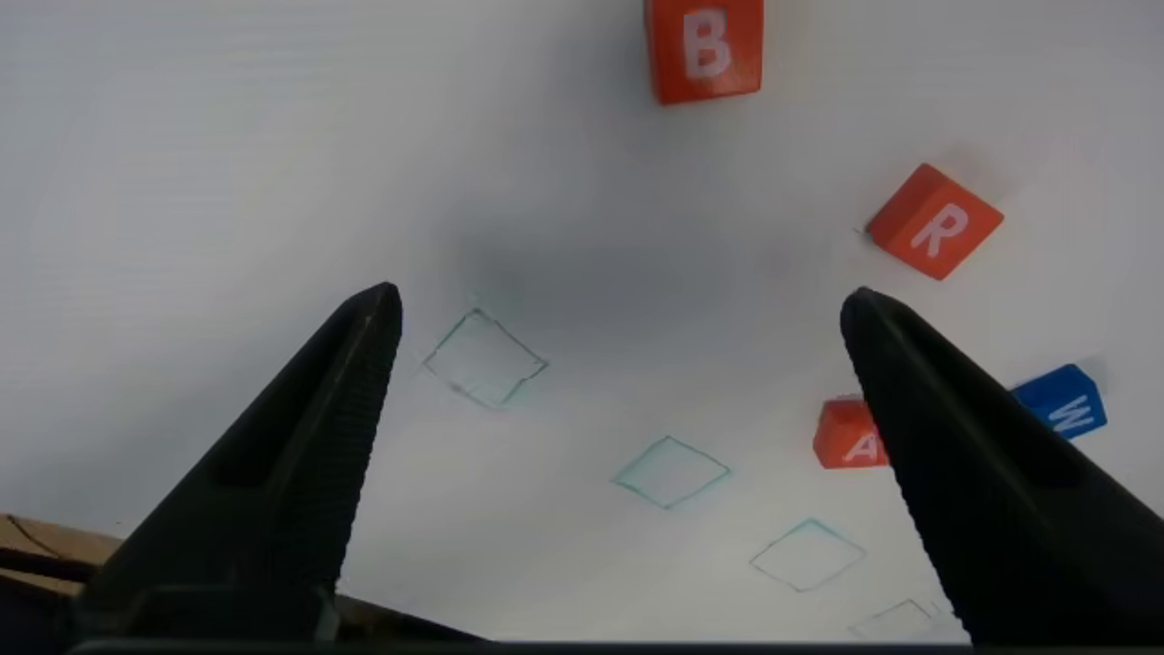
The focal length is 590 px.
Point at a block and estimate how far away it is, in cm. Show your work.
Pixel: (935, 221)
Endpoints: (893, 196), (972, 252)
Size in the image = sqrt((972 - 893)^2 + (252 - 196)^2) = 97 px
Actual size ≈ 3.3 cm
Depth = focal length * actual size / size in the image = 590 * 3.3 / 97 = 20.1 cm
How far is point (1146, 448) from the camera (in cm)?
29.2
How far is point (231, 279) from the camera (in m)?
0.215
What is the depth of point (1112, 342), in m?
0.250
